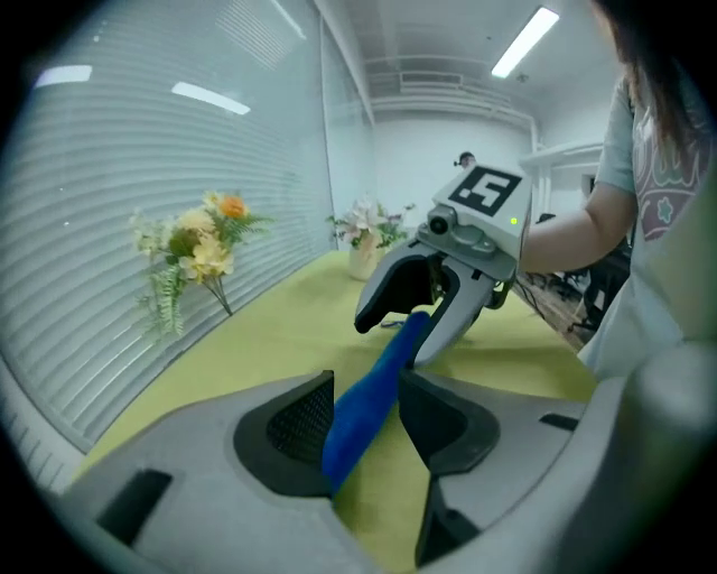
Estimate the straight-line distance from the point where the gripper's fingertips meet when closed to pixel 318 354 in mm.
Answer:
123

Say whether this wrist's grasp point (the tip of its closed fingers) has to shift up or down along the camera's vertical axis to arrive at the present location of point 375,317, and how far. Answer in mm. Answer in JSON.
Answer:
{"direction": "up", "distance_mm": 25}

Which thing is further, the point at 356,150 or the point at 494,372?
the point at 356,150

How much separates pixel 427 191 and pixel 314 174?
247.2 centimetres

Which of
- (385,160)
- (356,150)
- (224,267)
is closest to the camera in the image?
(224,267)

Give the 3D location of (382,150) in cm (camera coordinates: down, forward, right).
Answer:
(-223.7, 231.7, 31.7)

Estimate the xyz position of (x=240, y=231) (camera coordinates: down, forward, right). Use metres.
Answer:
(-0.096, 0.245, -0.210)

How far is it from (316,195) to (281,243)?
319 mm

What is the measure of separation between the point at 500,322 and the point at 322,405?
291 mm

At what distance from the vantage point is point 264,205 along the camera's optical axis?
0.404m

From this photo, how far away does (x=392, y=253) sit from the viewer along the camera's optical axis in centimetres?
17.9

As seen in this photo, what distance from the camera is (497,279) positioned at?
0.374 ft

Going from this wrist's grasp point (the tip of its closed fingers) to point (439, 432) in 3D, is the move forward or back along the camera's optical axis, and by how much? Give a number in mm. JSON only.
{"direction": "back", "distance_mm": 53}

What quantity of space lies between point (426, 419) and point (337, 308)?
0.842ft

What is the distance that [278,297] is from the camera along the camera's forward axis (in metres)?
0.368

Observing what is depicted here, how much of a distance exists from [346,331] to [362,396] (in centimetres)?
14.0

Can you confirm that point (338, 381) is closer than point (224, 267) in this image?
Yes

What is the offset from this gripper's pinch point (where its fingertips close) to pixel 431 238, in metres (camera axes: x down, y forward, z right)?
(-0.103, 0.049, 0.061)

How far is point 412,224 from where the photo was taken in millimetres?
2679

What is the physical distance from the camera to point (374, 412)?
0.105m

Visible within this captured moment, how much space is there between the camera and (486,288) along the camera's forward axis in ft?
0.384

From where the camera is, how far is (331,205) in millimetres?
820

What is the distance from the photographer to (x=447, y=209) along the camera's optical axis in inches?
5.43

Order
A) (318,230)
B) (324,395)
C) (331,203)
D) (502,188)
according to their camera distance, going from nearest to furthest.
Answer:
(324,395) < (502,188) < (318,230) < (331,203)

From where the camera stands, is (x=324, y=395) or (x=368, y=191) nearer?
(x=324, y=395)

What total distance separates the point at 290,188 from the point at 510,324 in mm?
688

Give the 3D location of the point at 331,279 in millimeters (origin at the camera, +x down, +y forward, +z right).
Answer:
(-21, 449, -86)
